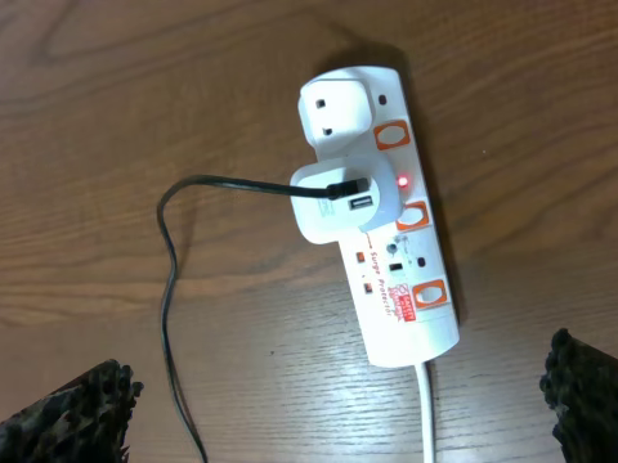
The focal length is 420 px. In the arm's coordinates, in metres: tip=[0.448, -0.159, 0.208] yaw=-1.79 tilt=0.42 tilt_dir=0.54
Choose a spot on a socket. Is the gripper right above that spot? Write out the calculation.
Socket: pixel (397, 266)
Where the gripper would land: (408, 246)
Error right in the image ≈ -0.007 m
Error up in the image ≈ -0.014 m
Image right, in the arm's axes = (cos(yaw), sin(yaw)) = (cos(-1.79), sin(-1.79)) = (-0.217, -0.976)
Image up, in the arm's axes = (-sin(yaw), cos(yaw)) = (0.976, -0.217)
Move = error right × image right + error up × image up = -0.007 × (-0.217, -0.976) + (-0.014) × (0.976, -0.217) = (-0.012, 0.010) m
Goal = tip + move = (0.448, -0.159) + (-0.012, 0.010) = (0.436, -0.149) m
Distance to move = √((-0.012)² + 0.010²) = 0.016 m
Lined up (within 0.02 m)? 0.016 < 0.02, so yes
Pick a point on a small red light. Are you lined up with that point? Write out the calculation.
Small red light: pixel (406, 181)
Where the gripper would land: (408, 246)
Error right in the image ≈ -0.002 m
Error up in the image ≈ 0.043 m
Image right, in the arm's axes = (cos(yaw), sin(yaw)) = (cos(-1.79), sin(-1.79)) = (-0.217, -0.976)
Image up, in the arm's axes = (-sin(yaw), cos(yaw)) = (0.976, -0.217)
Move = error right × image right + error up × image up = -0.002 × (-0.217, -0.976) + 0.043 × (0.976, -0.217) = (0.042, -0.007) m
Goal = tip + move = (0.448, -0.159) + (0.042, -0.007) = (0.490, -0.166) m
Distance to move = √(0.042² + (-0.007)²) = 0.043 m
Lined up (within 0.02 m)? 0.043 ≥ 0.02, so no
